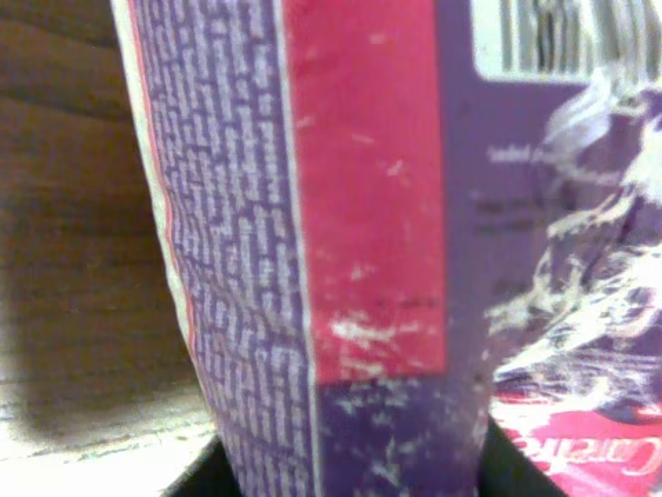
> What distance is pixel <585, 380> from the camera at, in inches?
Approx. 4 inches
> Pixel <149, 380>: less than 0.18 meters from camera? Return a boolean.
True
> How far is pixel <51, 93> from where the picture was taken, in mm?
Approx. 86 millimeters
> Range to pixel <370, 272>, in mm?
Approx. 50 millimeters
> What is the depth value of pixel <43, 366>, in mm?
Approx. 90 millimeters
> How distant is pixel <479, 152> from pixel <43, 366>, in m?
Approx. 0.09 meters
